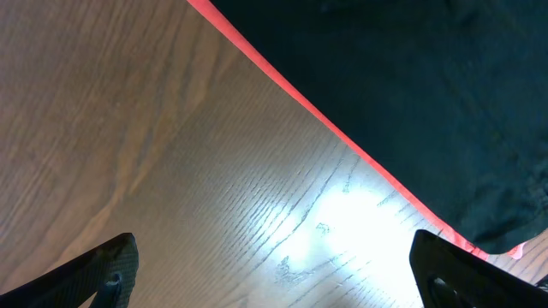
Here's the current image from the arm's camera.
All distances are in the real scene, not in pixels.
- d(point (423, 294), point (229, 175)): 9 in.
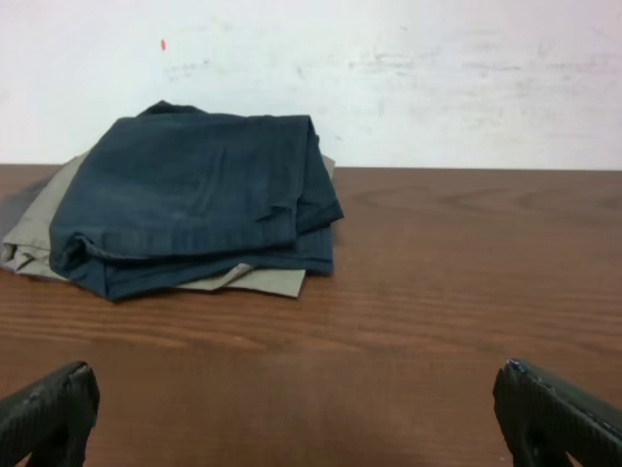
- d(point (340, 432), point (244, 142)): 13 in.
